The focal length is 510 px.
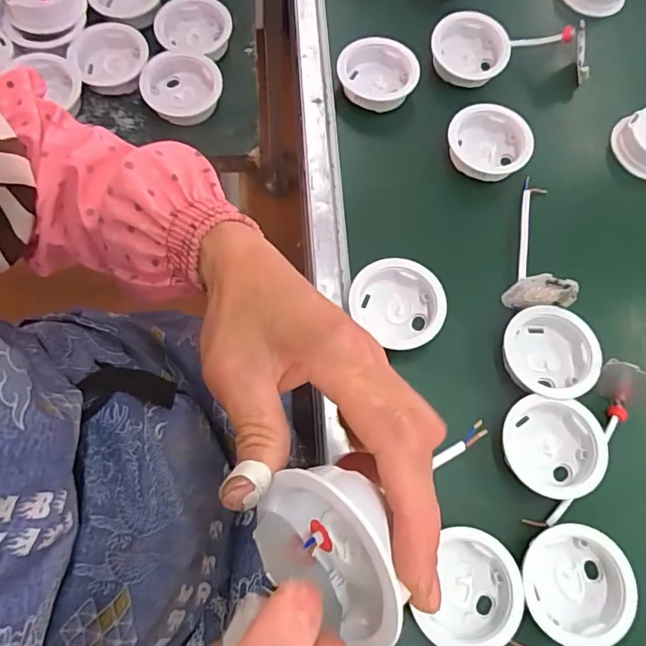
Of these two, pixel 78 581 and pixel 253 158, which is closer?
pixel 78 581

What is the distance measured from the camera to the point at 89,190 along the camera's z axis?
0.968 ft

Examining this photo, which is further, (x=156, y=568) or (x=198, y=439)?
(x=198, y=439)

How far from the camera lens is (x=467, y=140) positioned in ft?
1.53

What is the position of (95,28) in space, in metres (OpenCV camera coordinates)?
(-0.213, -0.275, 0.482)

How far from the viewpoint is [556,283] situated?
0.38 meters

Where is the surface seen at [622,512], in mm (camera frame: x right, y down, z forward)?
(214, 136, 364)

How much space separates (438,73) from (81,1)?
34.6cm

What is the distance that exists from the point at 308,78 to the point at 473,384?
0.31 meters

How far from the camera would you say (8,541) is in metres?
0.26

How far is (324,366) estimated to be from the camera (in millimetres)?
195

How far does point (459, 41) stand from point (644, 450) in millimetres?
405

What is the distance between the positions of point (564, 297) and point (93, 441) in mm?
381

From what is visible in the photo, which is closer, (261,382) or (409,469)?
(409,469)

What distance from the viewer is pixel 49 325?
45.0 centimetres

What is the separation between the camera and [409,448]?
0.581 feet

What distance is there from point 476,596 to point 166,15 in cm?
57.4

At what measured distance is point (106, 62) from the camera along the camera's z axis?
49.3 cm

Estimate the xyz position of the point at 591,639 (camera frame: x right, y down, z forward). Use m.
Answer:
(0.169, 0.200, 0.319)

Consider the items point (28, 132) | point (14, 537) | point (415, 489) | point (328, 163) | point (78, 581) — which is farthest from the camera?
point (328, 163)

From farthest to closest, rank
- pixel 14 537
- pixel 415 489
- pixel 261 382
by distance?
pixel 14 537 > pixel 261 382 > pixel 415 489

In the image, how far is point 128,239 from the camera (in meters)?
0.28

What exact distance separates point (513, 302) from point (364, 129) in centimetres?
21.5
